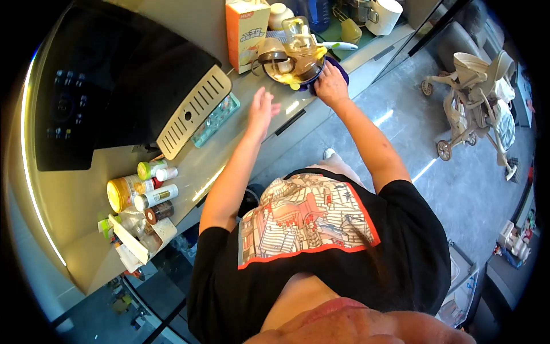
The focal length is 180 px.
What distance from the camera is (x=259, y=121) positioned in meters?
0.390

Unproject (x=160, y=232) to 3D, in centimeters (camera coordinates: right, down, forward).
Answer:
(-48.5, 23.5, 60.0)

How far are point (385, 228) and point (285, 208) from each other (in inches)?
6.26

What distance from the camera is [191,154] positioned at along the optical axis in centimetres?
94.8

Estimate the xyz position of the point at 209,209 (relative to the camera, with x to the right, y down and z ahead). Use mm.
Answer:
(-147, 72, 369)

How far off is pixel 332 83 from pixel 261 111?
217mm

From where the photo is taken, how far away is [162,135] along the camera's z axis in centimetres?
42.3

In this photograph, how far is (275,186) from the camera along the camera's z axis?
392mm

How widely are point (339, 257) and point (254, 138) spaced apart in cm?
30.4

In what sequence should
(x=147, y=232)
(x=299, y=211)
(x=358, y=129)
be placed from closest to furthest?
1. (x=299, y=211)
2. (x=358, y=129)
3. (x=147, y=232)

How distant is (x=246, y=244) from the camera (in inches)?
9.96

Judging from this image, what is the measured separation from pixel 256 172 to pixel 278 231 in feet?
3.983

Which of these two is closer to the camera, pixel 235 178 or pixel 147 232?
pixel 235 178

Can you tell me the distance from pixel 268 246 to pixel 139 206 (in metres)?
0.516

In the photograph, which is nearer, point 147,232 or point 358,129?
point 358,129

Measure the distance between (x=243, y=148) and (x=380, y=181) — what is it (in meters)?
0.315

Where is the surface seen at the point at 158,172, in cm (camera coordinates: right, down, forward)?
(-44.1, -1.4, 55.7)

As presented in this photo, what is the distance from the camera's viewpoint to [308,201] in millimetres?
295

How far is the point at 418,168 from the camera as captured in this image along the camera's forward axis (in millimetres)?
1099

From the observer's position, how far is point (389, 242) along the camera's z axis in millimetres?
164

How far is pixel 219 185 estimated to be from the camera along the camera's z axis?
38.1 centimetres

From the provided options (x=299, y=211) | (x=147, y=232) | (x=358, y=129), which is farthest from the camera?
(x=147, y=232)

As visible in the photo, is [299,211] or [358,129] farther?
[358,129]
